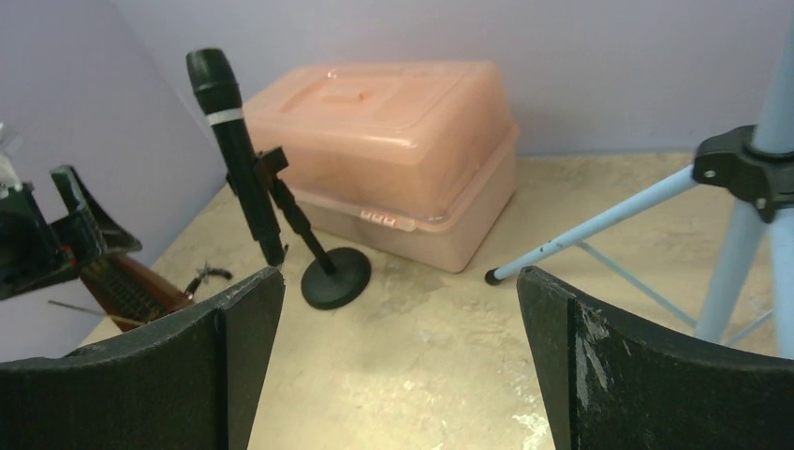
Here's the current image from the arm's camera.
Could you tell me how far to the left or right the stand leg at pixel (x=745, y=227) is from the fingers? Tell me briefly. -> Close to 8.0 inches right.
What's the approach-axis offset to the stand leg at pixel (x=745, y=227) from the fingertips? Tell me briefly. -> 2.7 inches along the approach axis.
